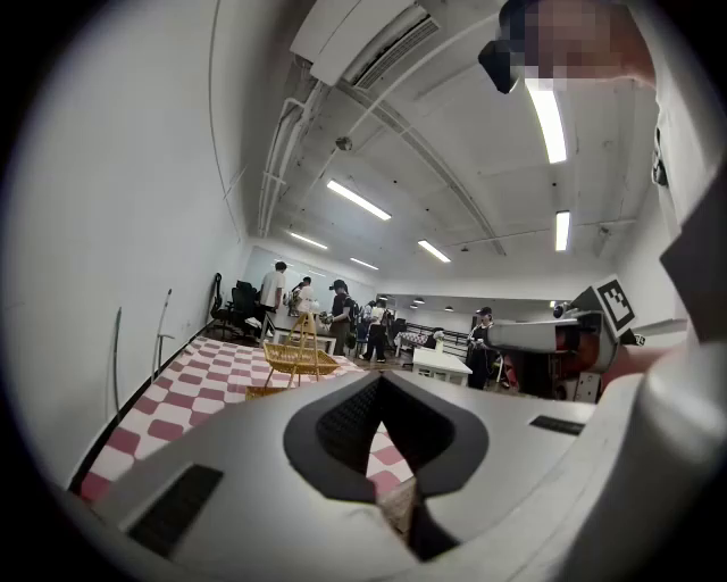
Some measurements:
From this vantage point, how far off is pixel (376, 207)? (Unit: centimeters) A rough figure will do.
About 262 centimeters from the camera.
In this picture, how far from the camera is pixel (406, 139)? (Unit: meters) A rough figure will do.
It's about 1.82 meters away.
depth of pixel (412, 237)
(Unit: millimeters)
4946 millimeters or so.
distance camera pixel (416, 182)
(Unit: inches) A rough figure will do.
Around 112 inches.
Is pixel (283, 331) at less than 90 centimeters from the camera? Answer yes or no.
No.
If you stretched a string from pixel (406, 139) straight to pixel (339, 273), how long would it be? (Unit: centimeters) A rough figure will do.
approx 460 centimeters
